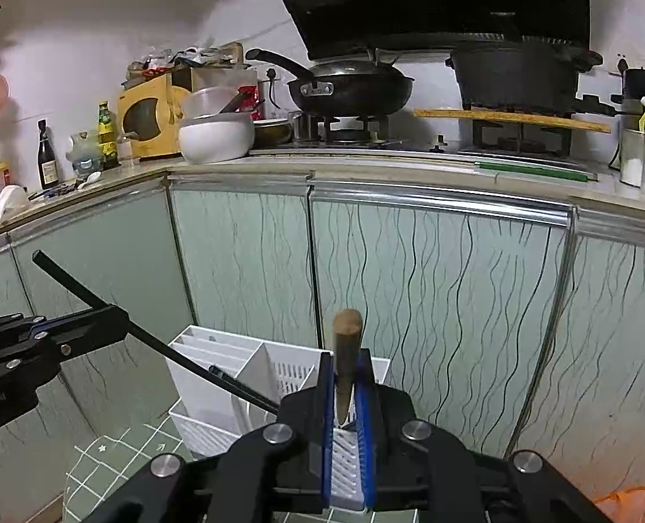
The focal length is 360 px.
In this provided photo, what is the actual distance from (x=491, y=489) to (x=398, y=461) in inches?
0.89

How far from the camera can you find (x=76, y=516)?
0.302 metres

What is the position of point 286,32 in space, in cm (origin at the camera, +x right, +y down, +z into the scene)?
(-14.3, -86.0, 115.0)

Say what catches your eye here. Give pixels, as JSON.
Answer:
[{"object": "wooden chopstick", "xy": [345, 367]}]

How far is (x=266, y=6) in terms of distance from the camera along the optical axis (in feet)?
3.780

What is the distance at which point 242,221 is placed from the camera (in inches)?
30.21

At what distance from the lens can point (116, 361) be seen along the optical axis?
0.808 meters

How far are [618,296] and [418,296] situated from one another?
0.339 metres

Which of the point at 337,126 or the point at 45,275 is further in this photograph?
the point at 337,126

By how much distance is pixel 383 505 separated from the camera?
0.064 m

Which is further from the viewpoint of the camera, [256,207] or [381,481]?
[256,207]

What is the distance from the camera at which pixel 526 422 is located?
540mm

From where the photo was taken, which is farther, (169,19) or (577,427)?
(169,19)

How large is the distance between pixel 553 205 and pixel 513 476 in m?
0.481

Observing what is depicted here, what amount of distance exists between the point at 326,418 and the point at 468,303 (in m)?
0.524

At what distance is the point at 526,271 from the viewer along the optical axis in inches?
18.89

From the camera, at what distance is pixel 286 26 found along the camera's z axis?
1.142 meters

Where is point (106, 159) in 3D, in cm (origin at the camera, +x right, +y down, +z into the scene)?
(-80.1, -38.5, 112.7)
